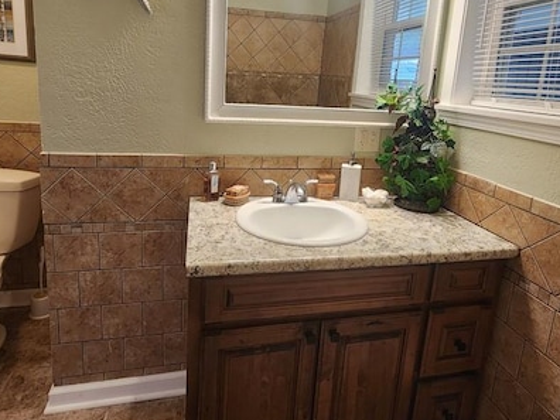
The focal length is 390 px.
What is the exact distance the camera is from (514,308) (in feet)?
4.44

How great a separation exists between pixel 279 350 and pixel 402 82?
4.00 ft

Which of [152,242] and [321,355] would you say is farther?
[152,242]

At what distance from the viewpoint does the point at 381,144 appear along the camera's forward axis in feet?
5.60

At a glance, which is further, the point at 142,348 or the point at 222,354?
the point at 142,348

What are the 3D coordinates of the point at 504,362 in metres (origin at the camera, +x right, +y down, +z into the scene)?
(0.79, 0.52, 1.41)

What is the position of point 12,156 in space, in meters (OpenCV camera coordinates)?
(-1.40, -0.30, 2.07)

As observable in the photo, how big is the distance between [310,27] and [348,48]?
0.64ft

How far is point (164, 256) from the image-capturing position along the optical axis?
166 centimetres

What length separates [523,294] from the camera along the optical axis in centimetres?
131

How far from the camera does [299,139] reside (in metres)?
1.64

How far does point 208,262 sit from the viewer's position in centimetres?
108

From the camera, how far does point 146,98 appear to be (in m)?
1.45

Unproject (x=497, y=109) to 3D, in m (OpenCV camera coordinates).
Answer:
(0.80, -0.37, 1.36)

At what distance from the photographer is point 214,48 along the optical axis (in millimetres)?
1439

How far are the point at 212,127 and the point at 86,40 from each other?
1.77 ft

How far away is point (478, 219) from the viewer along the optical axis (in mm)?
1483

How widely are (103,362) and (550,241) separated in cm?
177

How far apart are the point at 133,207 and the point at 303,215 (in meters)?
0.67

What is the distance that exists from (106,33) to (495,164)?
150cm

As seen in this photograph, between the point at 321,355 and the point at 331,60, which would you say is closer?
the point at 321,355
